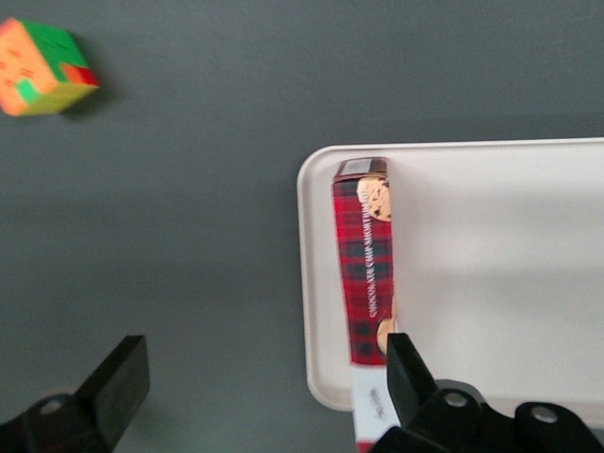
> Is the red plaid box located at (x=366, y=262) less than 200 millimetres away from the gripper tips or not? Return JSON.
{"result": true}
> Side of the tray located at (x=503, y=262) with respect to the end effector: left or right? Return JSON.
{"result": "right"}
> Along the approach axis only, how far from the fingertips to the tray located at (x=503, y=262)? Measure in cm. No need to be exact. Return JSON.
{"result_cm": 18}
